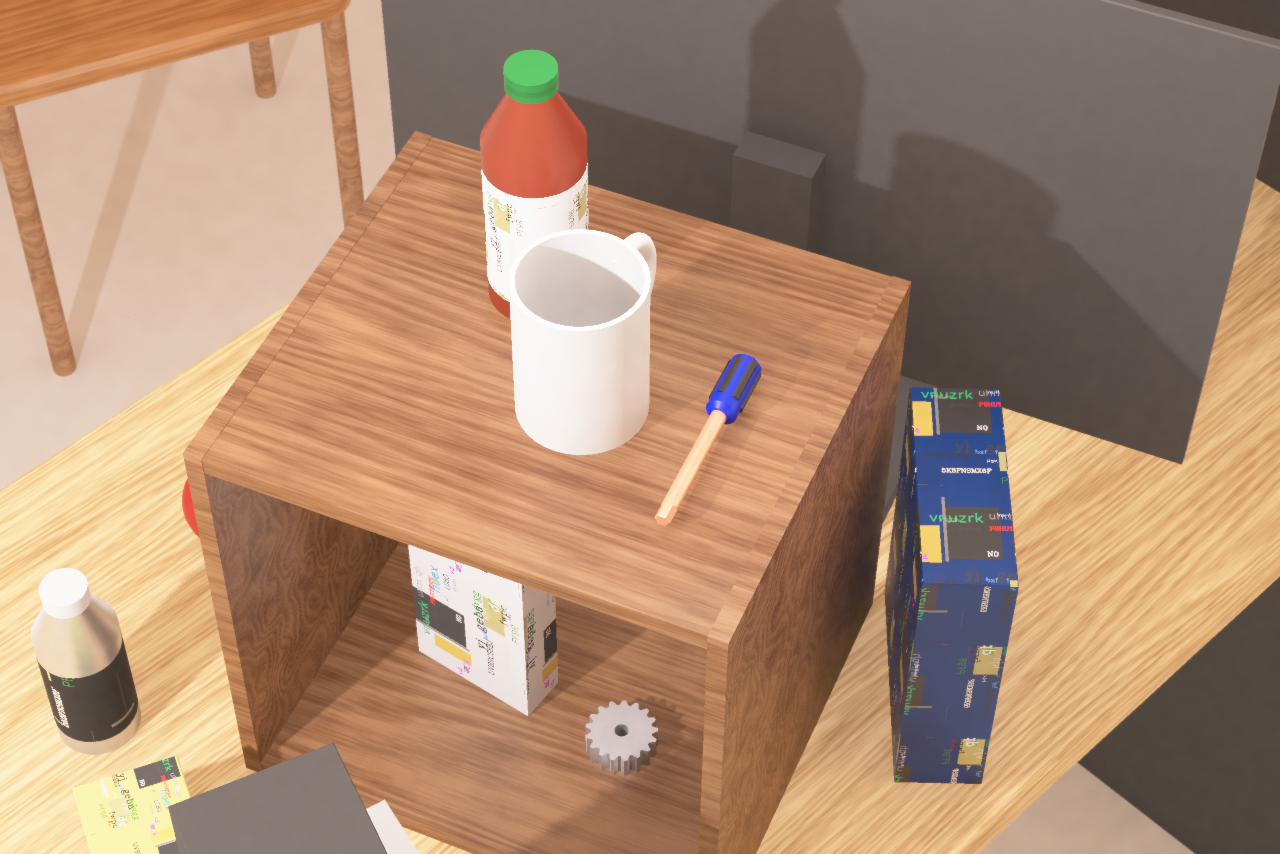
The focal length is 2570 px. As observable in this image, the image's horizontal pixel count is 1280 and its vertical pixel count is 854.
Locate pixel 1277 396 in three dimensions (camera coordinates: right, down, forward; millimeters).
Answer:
(474, -23, 1910)

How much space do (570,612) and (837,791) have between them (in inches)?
8.81

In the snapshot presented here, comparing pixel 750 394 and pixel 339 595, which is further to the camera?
pixel 339 595

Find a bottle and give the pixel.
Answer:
[84,665]

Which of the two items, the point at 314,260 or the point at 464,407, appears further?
the point at 314,260

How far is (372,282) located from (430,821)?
359 mm

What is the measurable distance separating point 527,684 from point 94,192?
1.813 metres

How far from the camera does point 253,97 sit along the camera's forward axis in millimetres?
3432

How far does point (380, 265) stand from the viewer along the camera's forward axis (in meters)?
1.548

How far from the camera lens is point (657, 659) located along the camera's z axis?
1.735 meters

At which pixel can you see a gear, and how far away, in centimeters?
(621, 737), 167.3 centimeters

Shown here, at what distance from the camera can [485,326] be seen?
151.6cm

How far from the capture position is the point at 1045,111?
1.571m

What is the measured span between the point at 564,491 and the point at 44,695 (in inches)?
19.15

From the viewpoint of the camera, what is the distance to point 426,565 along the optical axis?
1.654 meters

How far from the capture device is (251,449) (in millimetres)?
1452

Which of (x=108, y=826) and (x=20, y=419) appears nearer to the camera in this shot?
(x=108, y=826)

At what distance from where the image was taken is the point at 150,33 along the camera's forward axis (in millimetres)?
2815

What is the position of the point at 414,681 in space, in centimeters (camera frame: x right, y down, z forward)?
(-15.1, 17.1, 172.3)
